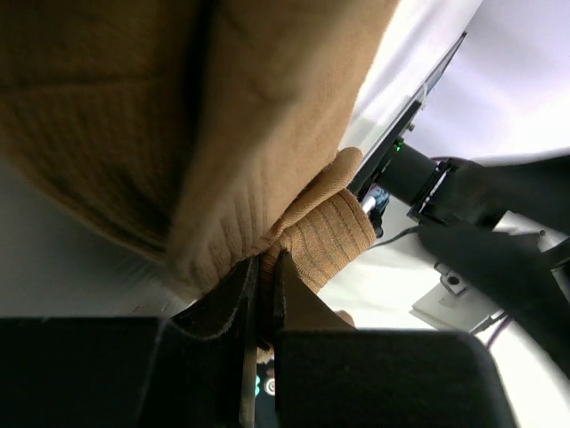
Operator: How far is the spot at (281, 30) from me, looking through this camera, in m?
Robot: Looks like 0.07 meters.
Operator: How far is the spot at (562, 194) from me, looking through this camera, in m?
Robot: Looks like 0.15 meters.
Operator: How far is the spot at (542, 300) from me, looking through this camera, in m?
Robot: Looks like 0.17 meters.
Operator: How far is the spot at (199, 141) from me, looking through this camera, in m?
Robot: Looks like 0.09 meters.
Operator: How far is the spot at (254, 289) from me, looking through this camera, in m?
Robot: Looks like 0.10 meters.
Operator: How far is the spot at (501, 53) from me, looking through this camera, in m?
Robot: Looks like 0.54 meters.
